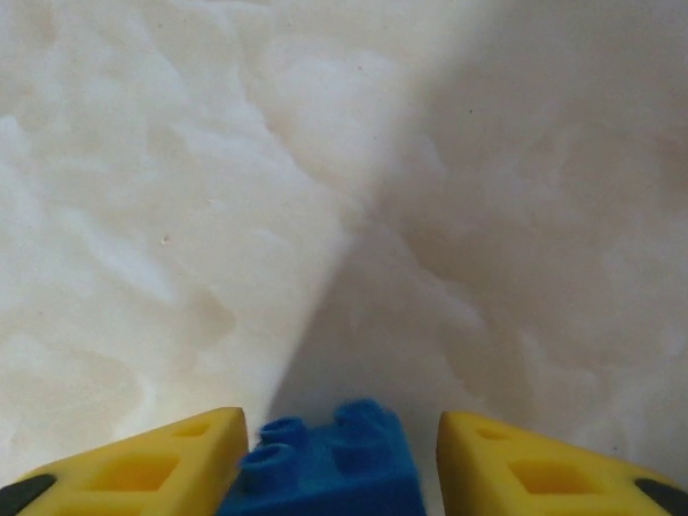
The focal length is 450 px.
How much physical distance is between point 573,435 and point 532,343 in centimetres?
2.3

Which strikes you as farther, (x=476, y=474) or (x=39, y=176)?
(x=39, y=176)

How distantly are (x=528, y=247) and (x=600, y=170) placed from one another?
0.078ft

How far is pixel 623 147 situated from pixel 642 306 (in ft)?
0.118

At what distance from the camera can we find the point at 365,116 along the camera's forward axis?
99 millimetres

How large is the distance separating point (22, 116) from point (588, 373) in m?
0.136

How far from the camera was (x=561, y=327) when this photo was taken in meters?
0.100

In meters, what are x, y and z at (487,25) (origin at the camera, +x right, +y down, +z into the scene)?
(0.032, -0.051, 0.100)

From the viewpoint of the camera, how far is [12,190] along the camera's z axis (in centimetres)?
9.6

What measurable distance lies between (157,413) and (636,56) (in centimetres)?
13.2

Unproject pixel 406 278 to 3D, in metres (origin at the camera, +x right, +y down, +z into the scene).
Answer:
(0.014, 0.004, 0.099)

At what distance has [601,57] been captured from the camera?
0.101 metres

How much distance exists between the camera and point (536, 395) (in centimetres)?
10.0

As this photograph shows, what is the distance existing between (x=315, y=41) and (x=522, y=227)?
0.199 feet

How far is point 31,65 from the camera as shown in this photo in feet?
0.314

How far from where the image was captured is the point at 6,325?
0.313 ft

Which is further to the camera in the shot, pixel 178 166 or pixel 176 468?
pixel 178 166

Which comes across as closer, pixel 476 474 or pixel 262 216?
pixel 476 474

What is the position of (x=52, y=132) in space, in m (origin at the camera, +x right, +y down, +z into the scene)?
(-0.063, -0.027, 0.096)

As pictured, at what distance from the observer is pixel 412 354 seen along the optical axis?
0.325 ft

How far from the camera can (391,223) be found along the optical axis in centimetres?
9.9
